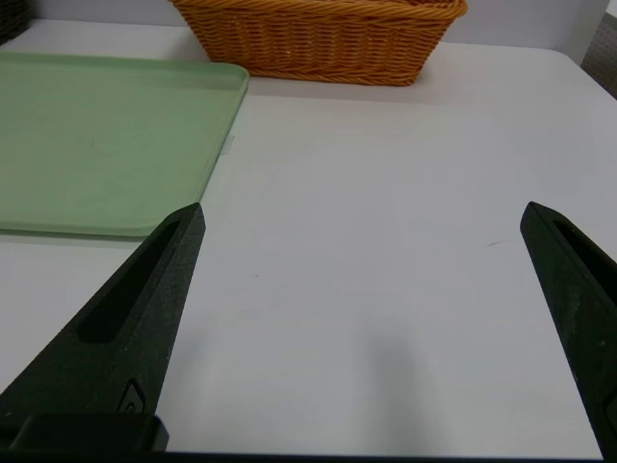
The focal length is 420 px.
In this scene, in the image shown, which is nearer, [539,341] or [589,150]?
[539,341]

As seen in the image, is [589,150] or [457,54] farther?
[457,54]

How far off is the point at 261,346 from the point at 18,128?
0.305 meters

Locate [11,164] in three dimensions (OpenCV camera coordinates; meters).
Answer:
(-0.223, -0.051, 0.321)

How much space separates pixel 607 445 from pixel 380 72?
1.372 ft

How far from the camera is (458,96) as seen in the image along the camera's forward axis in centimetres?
43.4

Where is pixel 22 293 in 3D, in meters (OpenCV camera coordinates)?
(-0.155, 0.034, 0.231)

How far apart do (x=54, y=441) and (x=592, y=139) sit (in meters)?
0.450

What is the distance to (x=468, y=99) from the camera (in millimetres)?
429

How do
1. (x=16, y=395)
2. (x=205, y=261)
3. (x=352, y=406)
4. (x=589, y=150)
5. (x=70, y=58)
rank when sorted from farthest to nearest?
(x=70, y=58) → (x=589, y=150) → (x=205, y=261) → (x=352, y=406) → (x=16, y=395)

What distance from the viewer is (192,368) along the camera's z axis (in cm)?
19.8

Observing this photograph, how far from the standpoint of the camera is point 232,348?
8.14 inches

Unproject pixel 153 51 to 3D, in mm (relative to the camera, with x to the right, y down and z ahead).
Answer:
(-186, -217, 509)

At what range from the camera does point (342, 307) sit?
0.226 m

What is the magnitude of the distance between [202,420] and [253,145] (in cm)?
22.8

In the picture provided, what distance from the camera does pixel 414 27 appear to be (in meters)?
0.386

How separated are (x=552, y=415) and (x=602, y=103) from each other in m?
0.393

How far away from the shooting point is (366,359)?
20.3cm

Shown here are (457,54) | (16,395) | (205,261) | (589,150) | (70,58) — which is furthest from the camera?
(457,54)

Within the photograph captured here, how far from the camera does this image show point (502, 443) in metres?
0.172

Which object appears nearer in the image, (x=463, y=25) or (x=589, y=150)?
(x=589, y=150)

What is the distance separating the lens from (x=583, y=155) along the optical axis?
352 millimetres

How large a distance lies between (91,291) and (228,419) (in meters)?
0.111
